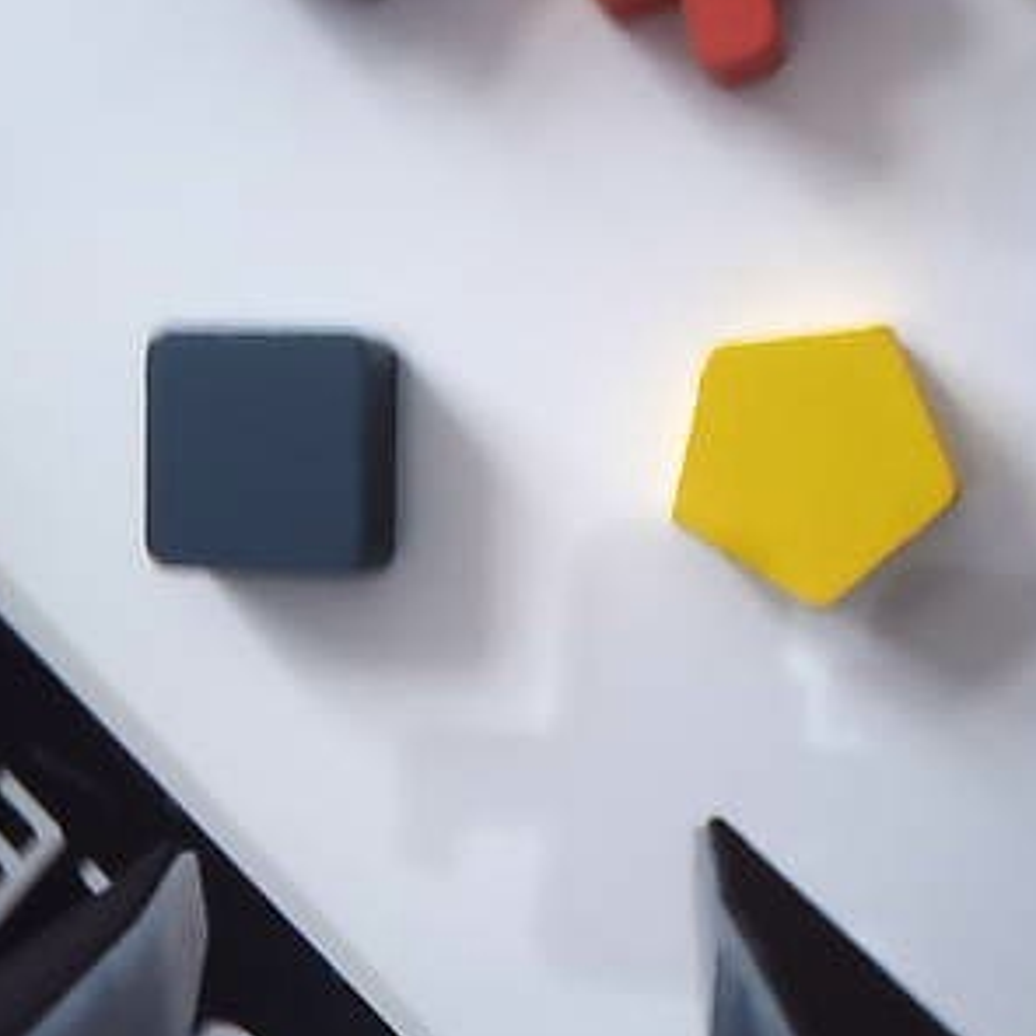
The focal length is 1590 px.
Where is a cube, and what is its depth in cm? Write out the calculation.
Location: (264, 425)
Edges: (148, 451), (393, 451)
Apparent size = 393 - 148 = 245 px
Real size ≈ 3.4 cm
Distance from the camera = focal length * real size / apparent size = 1590 * 3.4 / 245 = 22.1 cm
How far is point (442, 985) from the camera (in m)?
0.233
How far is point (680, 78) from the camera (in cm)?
21.1
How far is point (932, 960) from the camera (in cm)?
21.7
